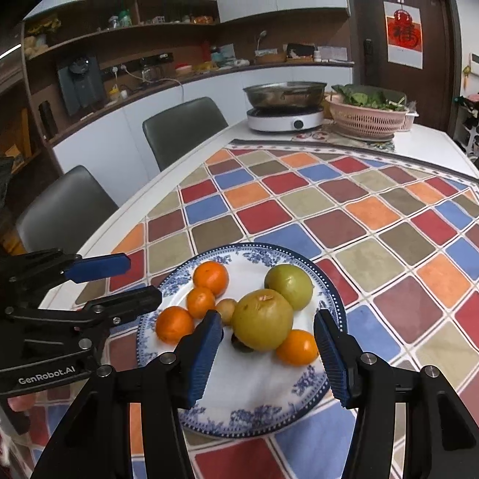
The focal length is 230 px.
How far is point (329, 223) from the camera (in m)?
0.315
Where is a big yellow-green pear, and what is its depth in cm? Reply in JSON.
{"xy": [262, 319], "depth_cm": 15.9}
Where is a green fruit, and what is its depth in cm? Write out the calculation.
Pixel: (289, 286)
Opposite edges: (271, 268), (311, 299)
Apparent span = √((311 - 271)² + (299 - 268)²) = 51 px
True span ≈ 4.7 cm
Depth = focal length · true span / apparent span = 230 · 4.7 / 51 = 21.2 cm
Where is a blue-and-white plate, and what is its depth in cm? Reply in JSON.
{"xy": [250, 416], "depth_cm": 15.2}
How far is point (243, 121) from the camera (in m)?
0.781
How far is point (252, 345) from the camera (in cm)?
16.4
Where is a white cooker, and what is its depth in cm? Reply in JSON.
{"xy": [276, 122], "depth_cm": 56.6}
